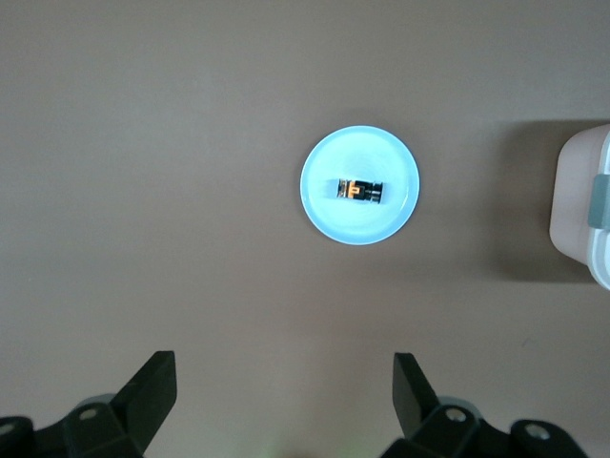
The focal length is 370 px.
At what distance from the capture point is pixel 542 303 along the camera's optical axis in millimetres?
618

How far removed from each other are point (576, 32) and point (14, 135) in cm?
90.3

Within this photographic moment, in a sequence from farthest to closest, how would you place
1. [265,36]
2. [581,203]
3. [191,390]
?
[191,390], [265,36], [581,203]

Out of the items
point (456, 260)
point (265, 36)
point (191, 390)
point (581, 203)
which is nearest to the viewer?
point (581, 203)

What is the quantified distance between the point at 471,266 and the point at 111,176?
2.047ft

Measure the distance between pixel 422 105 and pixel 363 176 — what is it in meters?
0.142

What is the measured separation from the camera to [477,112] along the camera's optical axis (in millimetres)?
570

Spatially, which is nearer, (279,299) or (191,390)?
(279,299)

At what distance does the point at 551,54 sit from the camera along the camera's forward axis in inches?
21.62

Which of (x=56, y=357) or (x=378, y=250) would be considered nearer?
(x=378, y=250)

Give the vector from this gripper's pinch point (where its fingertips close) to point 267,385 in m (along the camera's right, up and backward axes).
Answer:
(-0.064, -0.215, -0.509)

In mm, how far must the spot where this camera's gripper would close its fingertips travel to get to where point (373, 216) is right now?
461

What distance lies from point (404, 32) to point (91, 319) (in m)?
0.719

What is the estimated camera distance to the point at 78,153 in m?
0.616

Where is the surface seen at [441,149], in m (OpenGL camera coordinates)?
(0.212, 0.132, -0.583)

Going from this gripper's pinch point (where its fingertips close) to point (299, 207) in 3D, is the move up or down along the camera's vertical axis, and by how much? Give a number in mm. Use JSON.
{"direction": "up", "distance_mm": 104}

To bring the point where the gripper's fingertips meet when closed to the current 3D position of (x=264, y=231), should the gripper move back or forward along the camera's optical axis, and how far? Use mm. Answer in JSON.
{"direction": "forward", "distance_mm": 458}

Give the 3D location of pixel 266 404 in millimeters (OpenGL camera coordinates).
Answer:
(-77, -316, -681)

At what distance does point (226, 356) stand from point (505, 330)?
1.614ft

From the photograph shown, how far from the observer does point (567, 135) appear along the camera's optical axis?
0.568 m

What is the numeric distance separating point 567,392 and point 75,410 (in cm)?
78.5

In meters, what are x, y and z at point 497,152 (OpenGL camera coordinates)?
(0.298, 0.127, -0.579)

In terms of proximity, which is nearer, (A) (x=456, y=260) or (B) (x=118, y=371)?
(A) (x=456, y=260)

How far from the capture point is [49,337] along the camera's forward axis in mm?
681

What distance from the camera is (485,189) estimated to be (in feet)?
1.935

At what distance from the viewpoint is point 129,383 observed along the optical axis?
0.407 feet

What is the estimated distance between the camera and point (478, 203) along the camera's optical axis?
595mm
